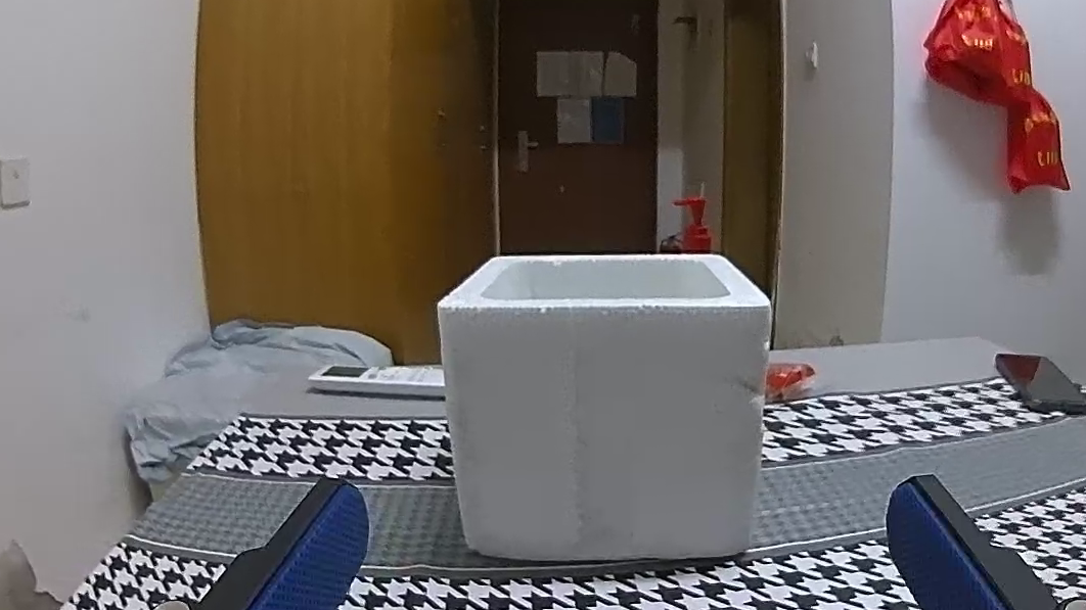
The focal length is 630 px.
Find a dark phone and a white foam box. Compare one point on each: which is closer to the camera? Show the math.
Dark phone: pixel (1043, 386), depth ≈ 58.1 cm
White foam box: pixel (600, 381), depth ≈ 33.1 cm
Depths: 33.1 < 58.1
Closer: white foam box
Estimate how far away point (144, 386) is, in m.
1.16
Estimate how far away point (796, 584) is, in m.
0.33
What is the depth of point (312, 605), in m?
0.08
